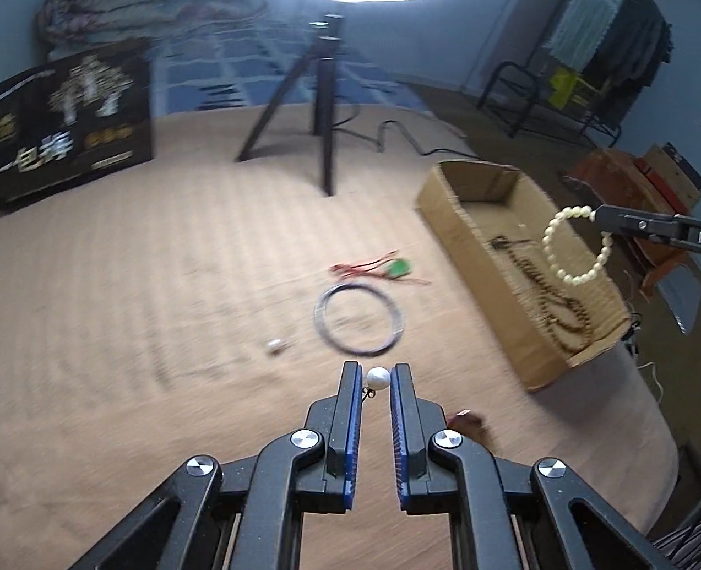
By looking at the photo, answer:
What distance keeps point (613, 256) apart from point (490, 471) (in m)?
1.583

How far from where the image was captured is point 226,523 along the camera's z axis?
0.205 feet

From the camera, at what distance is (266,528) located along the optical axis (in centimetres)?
5.1

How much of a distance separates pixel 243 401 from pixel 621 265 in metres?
1.574

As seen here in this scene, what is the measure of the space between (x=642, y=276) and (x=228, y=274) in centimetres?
172.3

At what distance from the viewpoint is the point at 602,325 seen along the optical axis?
0.327 metres

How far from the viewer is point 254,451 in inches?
7.89

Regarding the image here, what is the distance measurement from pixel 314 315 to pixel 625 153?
2067mm

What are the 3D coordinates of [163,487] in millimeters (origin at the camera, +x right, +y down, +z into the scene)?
(-43, 45, 58)

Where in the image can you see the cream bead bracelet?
(576, 248)

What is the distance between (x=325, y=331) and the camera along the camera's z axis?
0.270 meters

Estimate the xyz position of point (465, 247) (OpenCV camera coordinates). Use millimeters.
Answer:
(111, -37, 315)

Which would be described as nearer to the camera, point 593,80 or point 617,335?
point 617,335

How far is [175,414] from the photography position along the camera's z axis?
20.0 centimetres

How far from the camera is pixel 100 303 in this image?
228mm

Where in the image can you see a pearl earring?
(376, 379)

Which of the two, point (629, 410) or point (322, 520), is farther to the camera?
point (629, 410)

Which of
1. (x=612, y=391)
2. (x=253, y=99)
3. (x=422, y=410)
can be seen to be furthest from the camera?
(x=253, y=99)

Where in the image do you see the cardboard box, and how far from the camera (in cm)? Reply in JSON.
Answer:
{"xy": [483, 182], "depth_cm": 40.8}

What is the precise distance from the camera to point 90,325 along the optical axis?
0.215 metres
